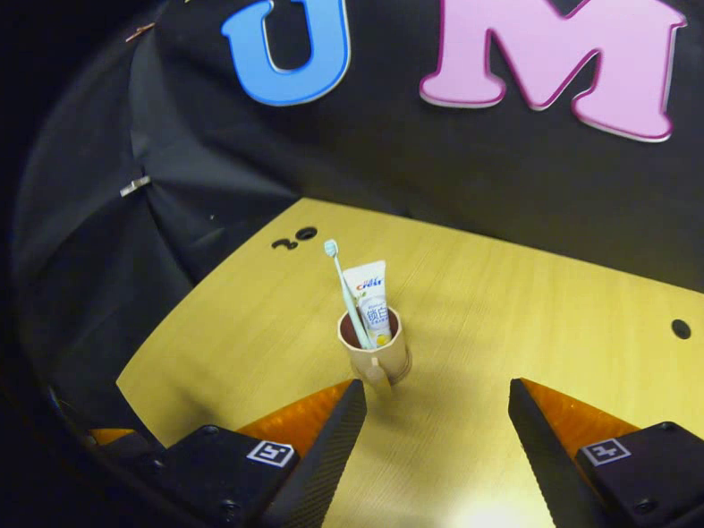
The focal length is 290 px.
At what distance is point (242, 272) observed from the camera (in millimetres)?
618

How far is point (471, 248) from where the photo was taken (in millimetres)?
523

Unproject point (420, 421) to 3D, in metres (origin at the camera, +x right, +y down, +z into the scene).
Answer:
(0.070, 0.221, 0.301)

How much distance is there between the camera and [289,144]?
0.576m

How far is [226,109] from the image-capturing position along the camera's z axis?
1.817ft

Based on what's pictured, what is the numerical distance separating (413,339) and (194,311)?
1.526 ft

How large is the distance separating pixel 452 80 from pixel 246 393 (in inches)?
22.69

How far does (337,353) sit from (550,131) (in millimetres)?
465

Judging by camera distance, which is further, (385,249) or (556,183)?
(385,249)

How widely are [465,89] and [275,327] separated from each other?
50.2cm

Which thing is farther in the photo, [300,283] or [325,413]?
[300,283]

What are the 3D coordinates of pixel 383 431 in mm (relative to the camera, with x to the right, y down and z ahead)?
(22, 235, 301)

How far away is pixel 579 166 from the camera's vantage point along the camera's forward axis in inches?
11.17

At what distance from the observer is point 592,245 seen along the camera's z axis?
1.231 ft

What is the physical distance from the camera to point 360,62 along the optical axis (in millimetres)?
328

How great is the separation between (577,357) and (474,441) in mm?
202

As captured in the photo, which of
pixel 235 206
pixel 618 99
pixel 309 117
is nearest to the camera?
pixel 618 99

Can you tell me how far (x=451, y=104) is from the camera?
1.051 feet

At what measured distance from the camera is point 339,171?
587 millimetres

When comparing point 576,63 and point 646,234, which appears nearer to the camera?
point 576,63

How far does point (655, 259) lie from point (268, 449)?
605mm

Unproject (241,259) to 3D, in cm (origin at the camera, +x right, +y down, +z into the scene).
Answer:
(-26.9, -1.2, 66.1)

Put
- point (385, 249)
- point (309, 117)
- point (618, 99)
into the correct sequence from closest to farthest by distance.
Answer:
point (618, 99), point (309, 117), point (385, 249)
